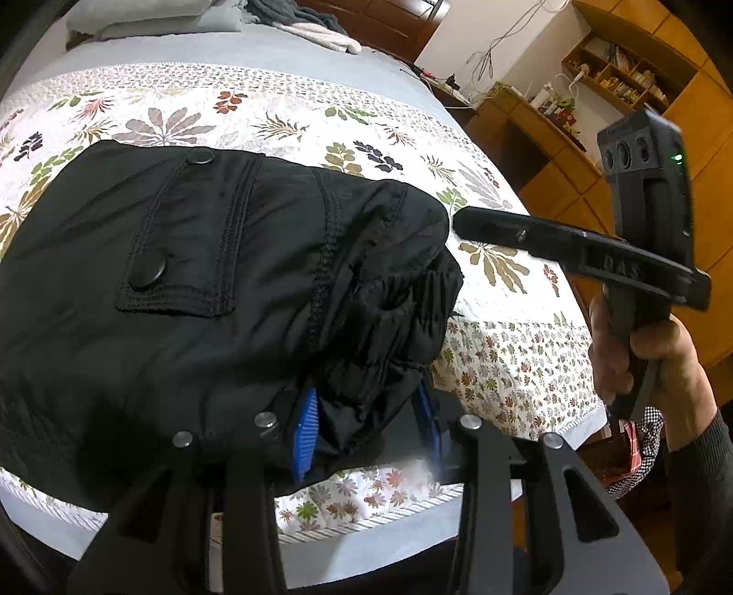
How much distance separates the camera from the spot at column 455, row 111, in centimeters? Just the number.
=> 149.6
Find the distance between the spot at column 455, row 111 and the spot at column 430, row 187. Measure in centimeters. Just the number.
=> 161.2
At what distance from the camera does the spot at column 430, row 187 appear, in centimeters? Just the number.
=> 40.0
